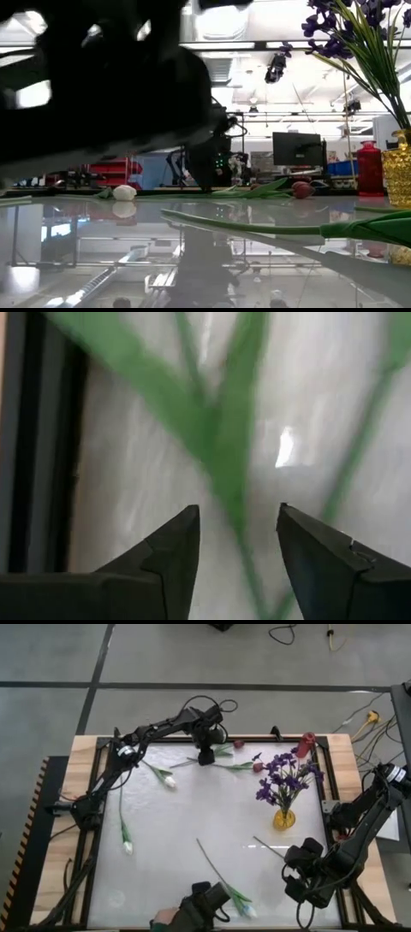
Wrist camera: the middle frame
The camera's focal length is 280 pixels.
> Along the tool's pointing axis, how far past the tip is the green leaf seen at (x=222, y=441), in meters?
0.011 meters
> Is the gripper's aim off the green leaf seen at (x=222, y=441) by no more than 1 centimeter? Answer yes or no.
no
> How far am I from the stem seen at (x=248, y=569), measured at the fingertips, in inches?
0.9 inches
